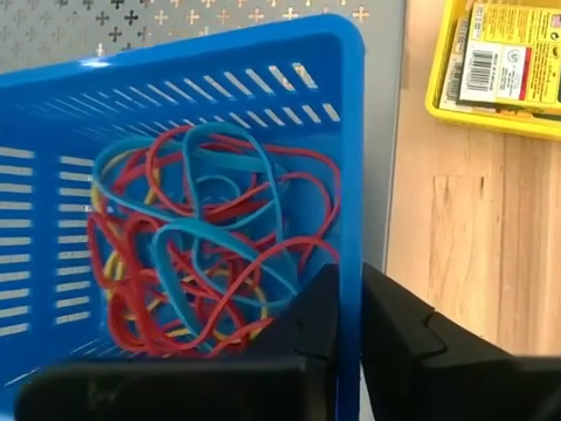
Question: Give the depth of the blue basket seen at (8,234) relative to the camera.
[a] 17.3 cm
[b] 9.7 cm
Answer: a

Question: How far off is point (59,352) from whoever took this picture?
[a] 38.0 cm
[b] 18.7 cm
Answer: b

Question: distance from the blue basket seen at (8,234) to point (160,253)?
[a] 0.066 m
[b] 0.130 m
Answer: a

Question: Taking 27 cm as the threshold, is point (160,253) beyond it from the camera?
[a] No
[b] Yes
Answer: a

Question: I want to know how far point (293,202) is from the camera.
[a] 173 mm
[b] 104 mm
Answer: a

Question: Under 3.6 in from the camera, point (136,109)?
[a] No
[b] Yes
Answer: a

